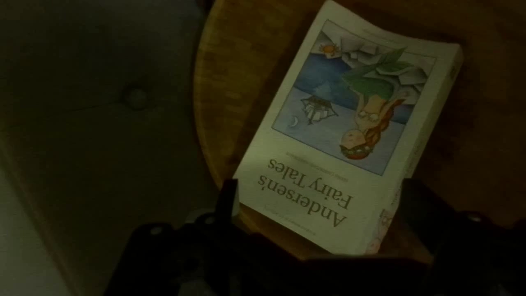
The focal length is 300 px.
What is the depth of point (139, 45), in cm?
25.4
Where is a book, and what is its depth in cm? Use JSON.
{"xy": [335, 150], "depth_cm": 26.0}
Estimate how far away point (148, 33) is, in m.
0.259
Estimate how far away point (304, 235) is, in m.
0.254
